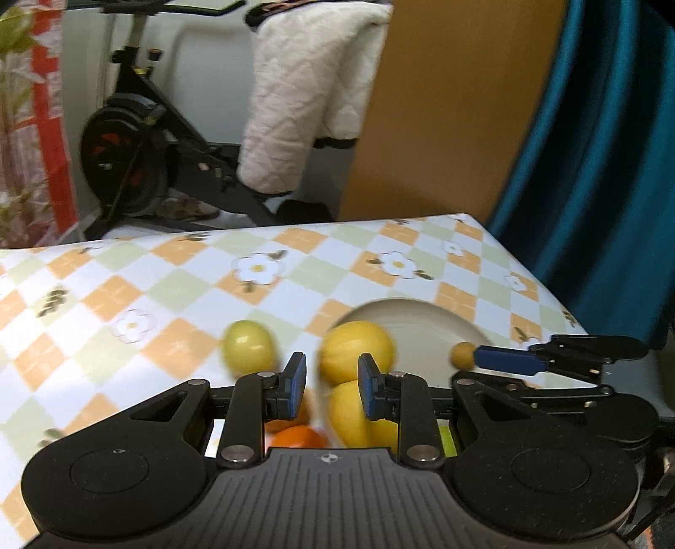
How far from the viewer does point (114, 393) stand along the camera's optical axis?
207 mm

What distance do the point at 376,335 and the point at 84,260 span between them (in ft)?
1.162

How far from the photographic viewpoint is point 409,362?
28.4 centimetres

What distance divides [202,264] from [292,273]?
0.106m

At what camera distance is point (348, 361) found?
8.78 inches

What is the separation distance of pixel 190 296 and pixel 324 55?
1.823 ft

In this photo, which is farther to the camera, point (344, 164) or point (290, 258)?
point (344, 164)

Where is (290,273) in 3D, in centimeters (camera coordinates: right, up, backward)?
(-4.5, 1.4, -35.6)

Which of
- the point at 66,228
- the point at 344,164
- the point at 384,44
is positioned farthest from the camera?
the point at 344,164

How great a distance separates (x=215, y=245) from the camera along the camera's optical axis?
37.1cm

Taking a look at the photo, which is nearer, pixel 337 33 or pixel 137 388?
pixel 137 388

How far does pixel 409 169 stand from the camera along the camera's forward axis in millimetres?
562

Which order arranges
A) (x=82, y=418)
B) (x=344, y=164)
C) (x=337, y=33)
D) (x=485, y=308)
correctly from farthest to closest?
(x=344, y=164) > (x=337, y=33) > (x=485, y=308) > (x=82, y=418)

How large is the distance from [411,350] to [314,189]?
106.1 centimetres

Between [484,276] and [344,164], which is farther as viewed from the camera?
[344,164]

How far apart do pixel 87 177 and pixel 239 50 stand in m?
0.773

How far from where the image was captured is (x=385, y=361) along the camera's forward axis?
0.752 ft

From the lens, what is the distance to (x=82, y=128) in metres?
0.872

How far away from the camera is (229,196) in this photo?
984 mm

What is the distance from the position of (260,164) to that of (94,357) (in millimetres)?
578

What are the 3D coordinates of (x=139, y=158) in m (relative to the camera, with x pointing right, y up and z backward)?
(-0.662, 0.441, -0.889)

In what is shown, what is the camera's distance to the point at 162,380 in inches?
9.04

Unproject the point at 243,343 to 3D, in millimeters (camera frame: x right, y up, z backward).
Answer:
(-65, -43, -229)
